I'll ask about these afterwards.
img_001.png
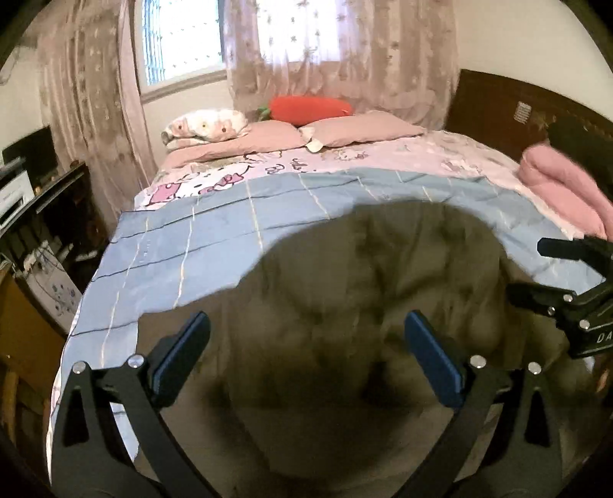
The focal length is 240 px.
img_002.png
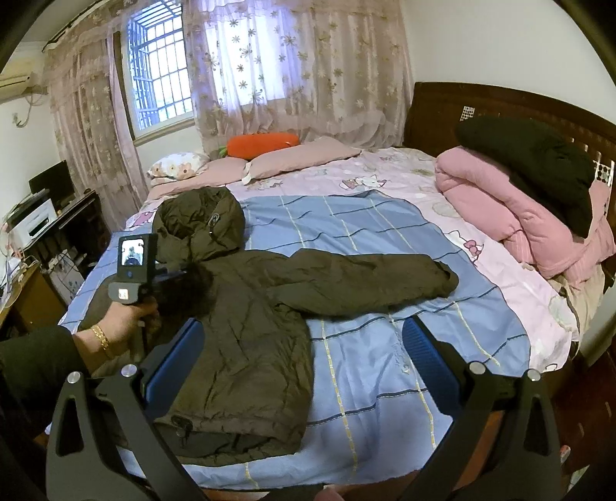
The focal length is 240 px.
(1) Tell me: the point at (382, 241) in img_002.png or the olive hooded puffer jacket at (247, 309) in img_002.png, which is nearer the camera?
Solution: The olive hooded puffer jacket at (247, 309) in img_002.png.
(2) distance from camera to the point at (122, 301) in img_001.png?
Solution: 0.337 m.
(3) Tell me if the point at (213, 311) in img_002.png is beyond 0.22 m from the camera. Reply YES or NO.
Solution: YES.
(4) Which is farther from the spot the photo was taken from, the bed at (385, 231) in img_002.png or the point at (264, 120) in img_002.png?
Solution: The point at (264, 120) in img_002.png.
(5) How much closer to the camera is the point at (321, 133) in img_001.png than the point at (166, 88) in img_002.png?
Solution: 0.660 m.
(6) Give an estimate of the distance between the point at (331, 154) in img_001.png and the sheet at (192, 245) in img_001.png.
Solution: 0.688 m.
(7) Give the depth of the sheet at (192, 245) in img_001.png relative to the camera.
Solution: 0.460 m.
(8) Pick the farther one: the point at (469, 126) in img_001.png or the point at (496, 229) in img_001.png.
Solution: The point at (469, 126) in img_001.png.
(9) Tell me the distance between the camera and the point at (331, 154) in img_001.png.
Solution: 0.922 m.
